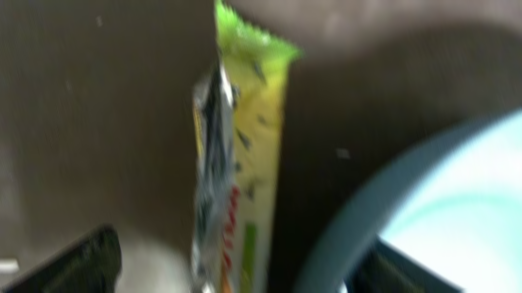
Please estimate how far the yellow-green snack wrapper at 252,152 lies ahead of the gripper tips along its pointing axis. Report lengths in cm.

3.2

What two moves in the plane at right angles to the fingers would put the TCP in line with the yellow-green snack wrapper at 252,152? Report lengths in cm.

right 1.1 / up 1.4

